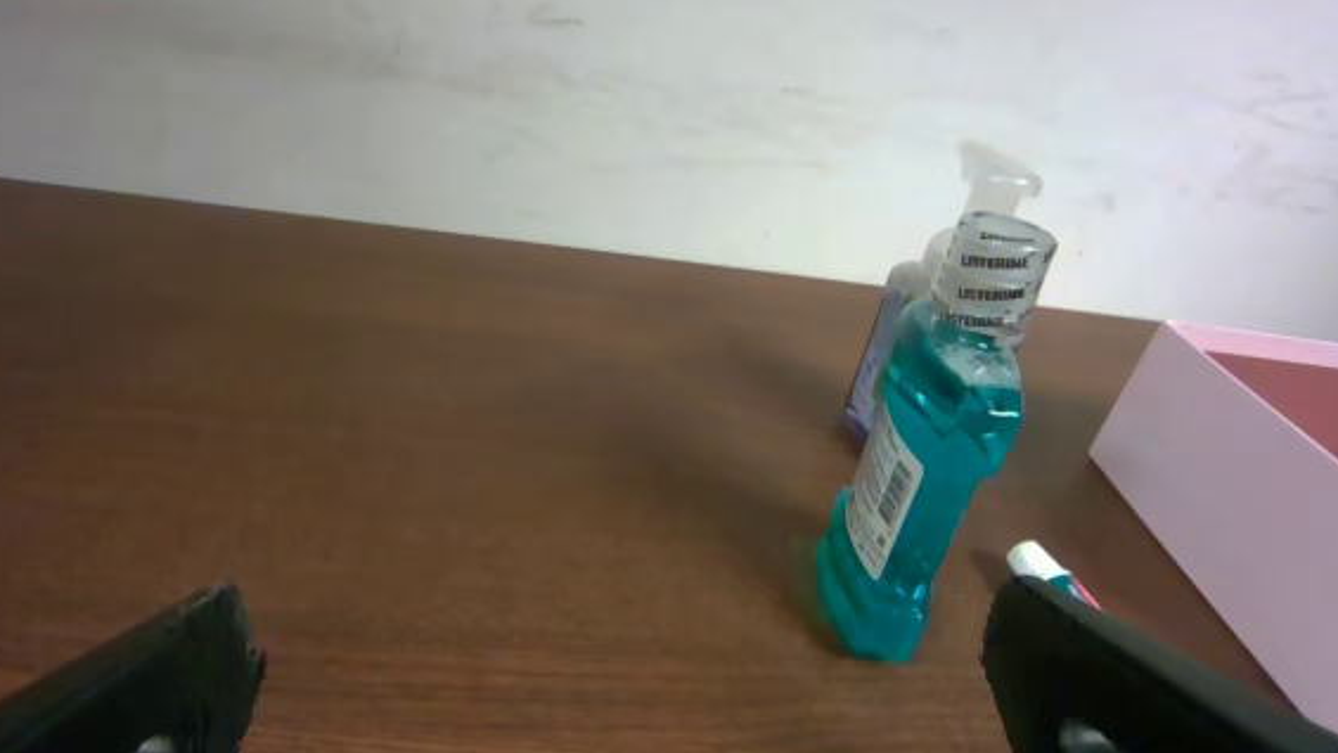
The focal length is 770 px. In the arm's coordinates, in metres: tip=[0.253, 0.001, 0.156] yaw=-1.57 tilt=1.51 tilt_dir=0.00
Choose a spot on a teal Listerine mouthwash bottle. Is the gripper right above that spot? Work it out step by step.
Teal Listerine mouthwash bottle: pixel (950, 380)
Going straight down, the gripper lands: below the image
Gap right in the image: about 0.116 m
Gap up in the image: about 0.156 m
Image right, in the arm's axes = (cos(yaw), sin(yaw)) = (cos(-1.57), sin(-1.57)) = (0.001, -1.000)
Image up, in the arm's axes = (-sin(yaw), cos(yaw)) = (1.000, 0.001)
Move = gap right * image right + gap up * image up = 0.116 * (0.001, -1.000) + 0.156 * (1.000, 0.001) = (0.156, -0.116) m
Target = tip + move = (0.253, 0.001) + (0.156, -0.116) = (0.409, -0.115) m
Length of the move = sqrt(0.156^2 + (-0.116)^2) = 0.194 m
Lined up (within 0.02 m)? 0.194 >= 0.02, so no
